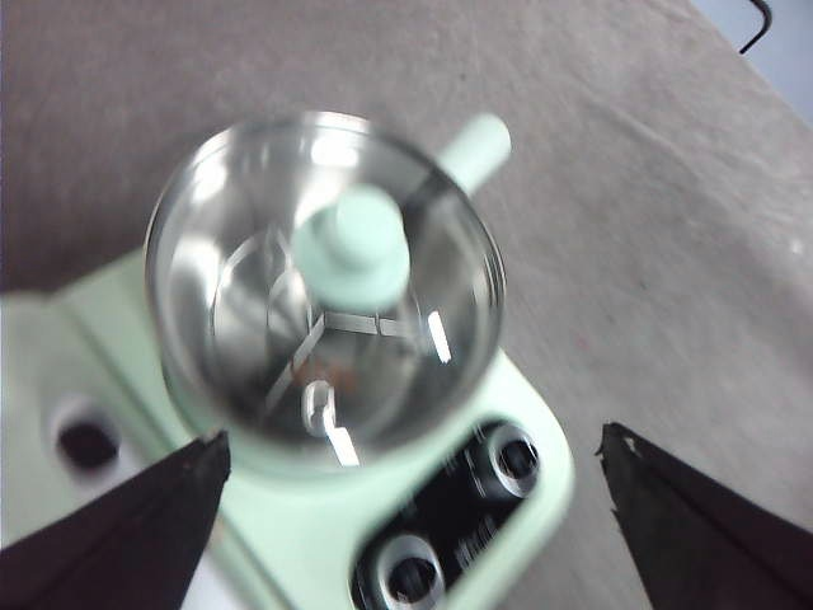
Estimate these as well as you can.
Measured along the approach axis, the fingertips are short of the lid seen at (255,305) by 0.133 meters.
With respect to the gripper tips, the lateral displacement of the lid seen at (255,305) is 0.072 meters to the left.
